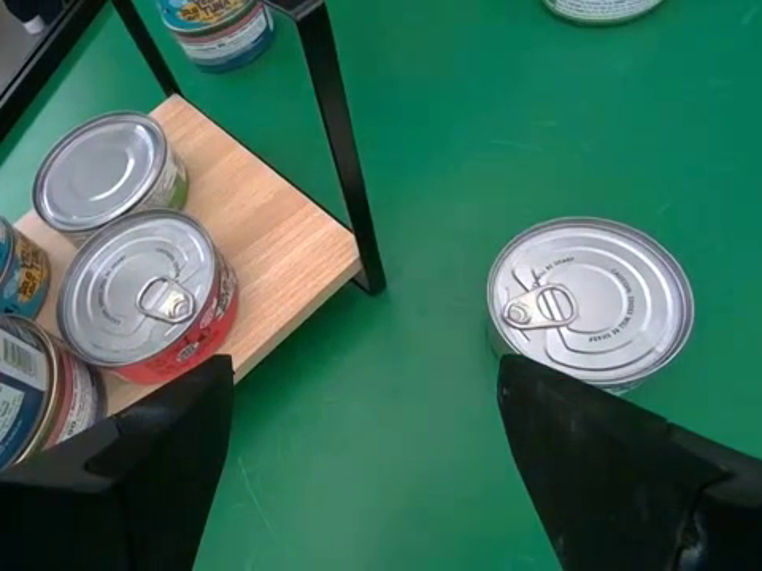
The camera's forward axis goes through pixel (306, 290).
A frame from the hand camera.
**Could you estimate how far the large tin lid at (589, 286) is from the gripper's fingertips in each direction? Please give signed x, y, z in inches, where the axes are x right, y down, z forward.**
4.9, -0.8, 5.1

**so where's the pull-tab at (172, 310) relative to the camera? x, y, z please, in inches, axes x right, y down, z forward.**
-2.5, 0.4, 9.5

